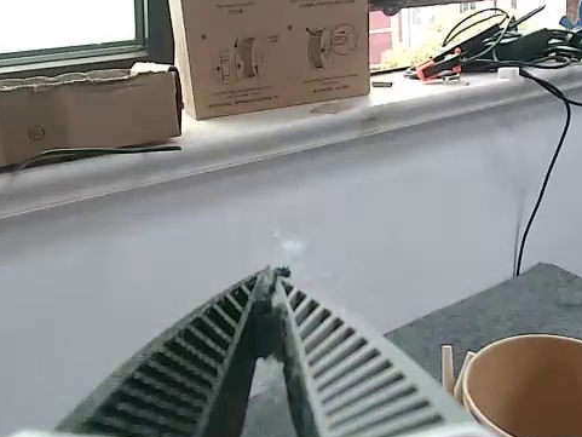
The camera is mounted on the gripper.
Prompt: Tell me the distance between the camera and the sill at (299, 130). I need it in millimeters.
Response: roughly 482 millimeters

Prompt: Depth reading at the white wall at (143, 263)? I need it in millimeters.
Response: roughly 450 millimeters

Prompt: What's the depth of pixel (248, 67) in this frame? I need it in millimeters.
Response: roughly 495 millimeters

